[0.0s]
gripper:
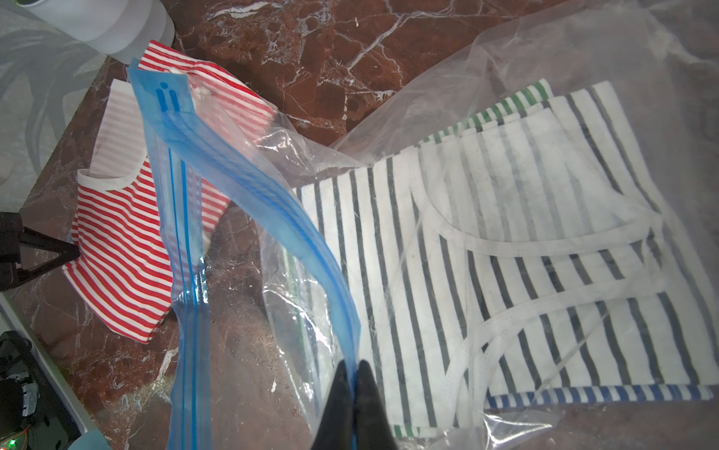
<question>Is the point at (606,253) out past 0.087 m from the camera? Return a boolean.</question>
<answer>True</answer>
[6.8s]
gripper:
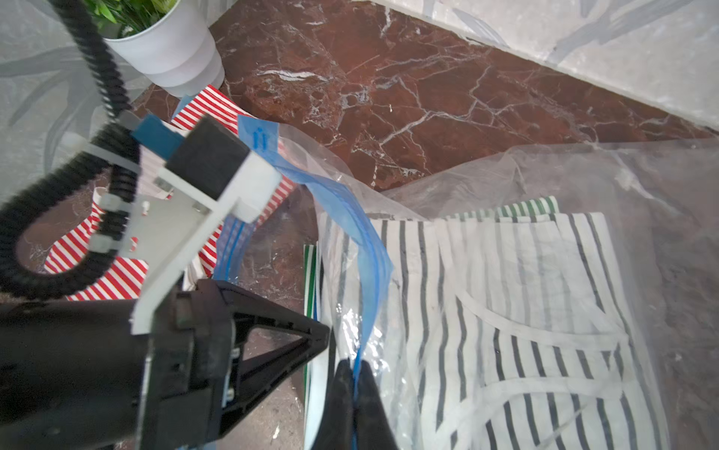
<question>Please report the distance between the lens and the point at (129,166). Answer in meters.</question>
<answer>Roughly 0.112 m</answer>
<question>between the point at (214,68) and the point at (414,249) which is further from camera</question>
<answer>The point at (214,68)</answer>
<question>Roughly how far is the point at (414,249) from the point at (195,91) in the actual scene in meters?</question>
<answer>Roughly 0.410 m</answer>
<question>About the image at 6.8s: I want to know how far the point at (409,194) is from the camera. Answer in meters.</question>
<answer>Roughly 0.312 m</answer>
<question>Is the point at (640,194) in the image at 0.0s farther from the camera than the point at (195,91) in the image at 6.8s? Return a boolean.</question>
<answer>False</answer>
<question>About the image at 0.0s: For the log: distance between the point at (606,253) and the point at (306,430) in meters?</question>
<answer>Roughly 0.284 m</answer>
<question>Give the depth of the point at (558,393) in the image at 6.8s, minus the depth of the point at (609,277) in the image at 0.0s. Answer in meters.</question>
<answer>0.032 m</answer>
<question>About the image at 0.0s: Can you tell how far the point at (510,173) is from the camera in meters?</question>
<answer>Roughly 0.207 m</answer>
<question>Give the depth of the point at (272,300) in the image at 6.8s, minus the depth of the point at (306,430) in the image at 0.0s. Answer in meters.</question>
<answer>0.058 m</answer>
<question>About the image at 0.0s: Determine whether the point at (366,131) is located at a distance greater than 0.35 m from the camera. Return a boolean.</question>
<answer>False</answer>
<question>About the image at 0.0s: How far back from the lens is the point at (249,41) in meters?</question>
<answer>Roughly 0.338 m</answer>
